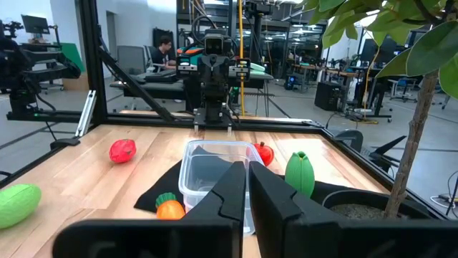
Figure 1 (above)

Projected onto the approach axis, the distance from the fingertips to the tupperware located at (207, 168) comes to 29.0 centimetres.
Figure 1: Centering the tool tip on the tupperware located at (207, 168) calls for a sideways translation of 4.8 centimetres left.
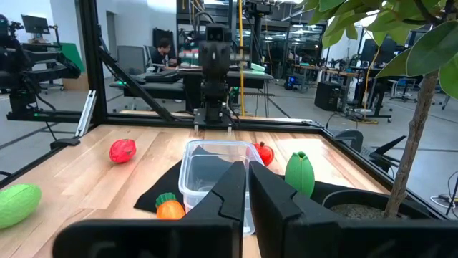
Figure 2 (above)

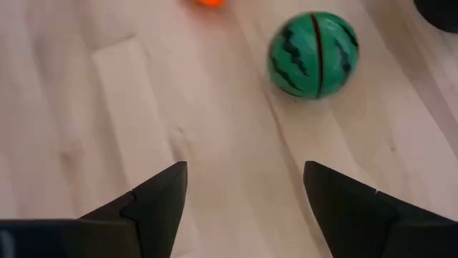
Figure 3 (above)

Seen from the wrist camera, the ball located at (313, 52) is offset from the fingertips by 4.1 centimetres right.
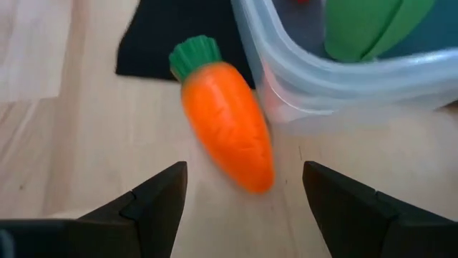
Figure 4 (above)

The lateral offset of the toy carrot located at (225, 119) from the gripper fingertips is 1.1 centimetres left.
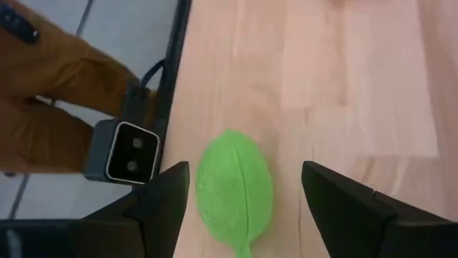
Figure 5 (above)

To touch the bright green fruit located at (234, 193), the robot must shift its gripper 0.6 centimetres left, 2.1 centimetres down and 1.2 centimetres forward.
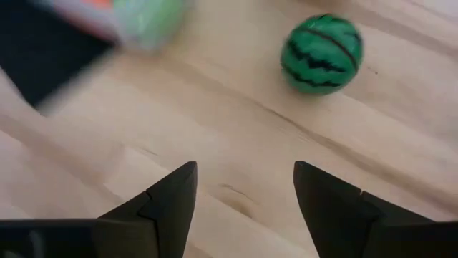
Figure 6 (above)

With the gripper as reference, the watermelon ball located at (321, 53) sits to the right.
